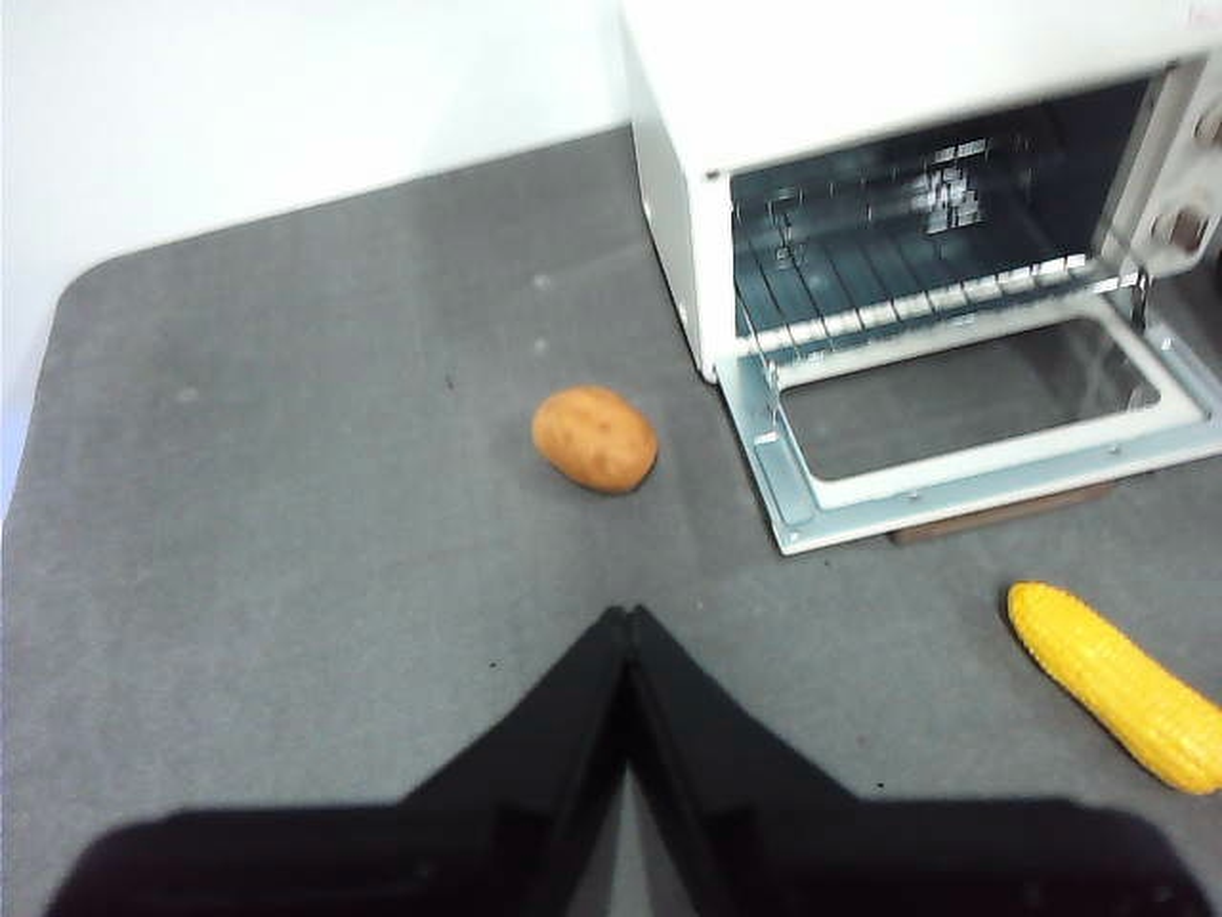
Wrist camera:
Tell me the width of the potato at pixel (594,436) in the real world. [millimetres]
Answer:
87 millimetres
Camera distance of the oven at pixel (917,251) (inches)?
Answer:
25.5 inches
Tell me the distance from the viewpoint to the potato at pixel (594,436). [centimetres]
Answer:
56.1 centimetres
